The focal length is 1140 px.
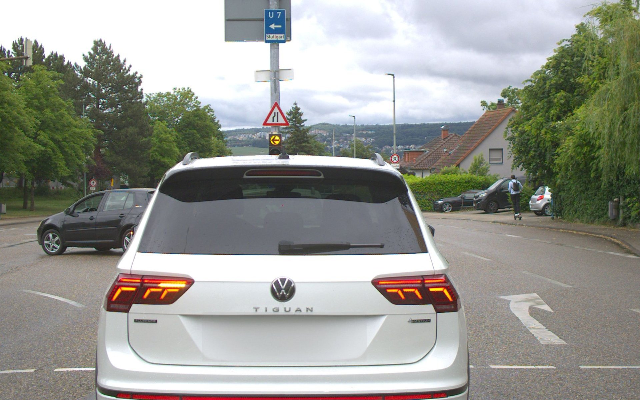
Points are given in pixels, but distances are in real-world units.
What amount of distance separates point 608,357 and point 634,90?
23007mm

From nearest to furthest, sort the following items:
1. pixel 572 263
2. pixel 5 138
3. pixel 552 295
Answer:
pixel 552 295 → pixel 572 263 → pixel 5 138

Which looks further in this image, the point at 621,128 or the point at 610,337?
the point at 621,128

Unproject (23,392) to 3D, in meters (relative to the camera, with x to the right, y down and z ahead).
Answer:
(-2.14, 1.42, 8.30)

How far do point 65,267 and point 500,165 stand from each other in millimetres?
59934

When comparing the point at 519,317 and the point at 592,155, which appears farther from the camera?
the point at 592,155

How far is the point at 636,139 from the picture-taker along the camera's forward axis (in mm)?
31269

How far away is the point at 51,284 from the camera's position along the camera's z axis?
57.9 ft

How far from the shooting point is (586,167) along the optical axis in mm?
41227

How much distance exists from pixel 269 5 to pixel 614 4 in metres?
10.1

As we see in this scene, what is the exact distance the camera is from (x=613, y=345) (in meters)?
10.8

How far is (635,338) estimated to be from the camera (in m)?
11.3

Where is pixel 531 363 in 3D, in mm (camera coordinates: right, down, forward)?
(1819, 1414, 9731)

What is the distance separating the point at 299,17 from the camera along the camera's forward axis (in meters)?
34.1

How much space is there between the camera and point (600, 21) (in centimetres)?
3893

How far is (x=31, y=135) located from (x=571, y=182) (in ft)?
124

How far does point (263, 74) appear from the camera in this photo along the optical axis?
1336 inches

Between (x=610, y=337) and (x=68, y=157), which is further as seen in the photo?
(x=68, y=157)

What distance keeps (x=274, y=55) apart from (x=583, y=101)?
1669 centimetres

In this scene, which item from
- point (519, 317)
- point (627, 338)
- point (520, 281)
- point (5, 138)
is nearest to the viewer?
point (627, 338)

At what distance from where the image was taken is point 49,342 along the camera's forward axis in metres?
10.9

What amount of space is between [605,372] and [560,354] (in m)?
0.98

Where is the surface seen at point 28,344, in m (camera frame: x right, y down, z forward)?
(-2.74, 1.40, 10.83)
